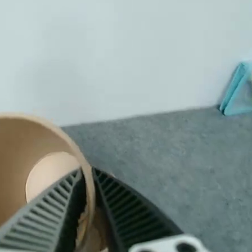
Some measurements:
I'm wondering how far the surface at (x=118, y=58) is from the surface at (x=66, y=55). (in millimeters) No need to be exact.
About 87 millimeters apart.
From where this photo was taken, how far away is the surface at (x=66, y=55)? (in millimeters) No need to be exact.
Around 390 millimeters.
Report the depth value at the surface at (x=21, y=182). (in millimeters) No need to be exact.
180 millimeters.
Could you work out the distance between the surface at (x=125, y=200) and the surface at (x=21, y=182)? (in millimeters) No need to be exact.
About 111 millimeters.
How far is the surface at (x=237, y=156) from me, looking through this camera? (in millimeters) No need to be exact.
Approximately 500 millimeters.
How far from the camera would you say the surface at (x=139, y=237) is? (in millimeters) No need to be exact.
About 82 millimeters from the camera.
